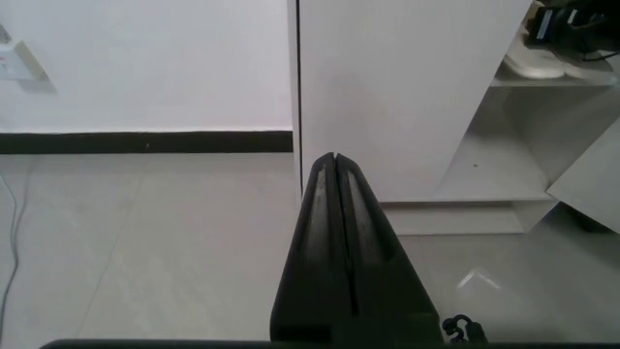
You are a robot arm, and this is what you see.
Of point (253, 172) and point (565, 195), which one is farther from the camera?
point (253, 172)
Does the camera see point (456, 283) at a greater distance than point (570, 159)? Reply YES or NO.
YES
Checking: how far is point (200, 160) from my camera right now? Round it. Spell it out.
seventy-seven centimetres
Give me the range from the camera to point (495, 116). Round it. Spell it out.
sixty-seven centimetres
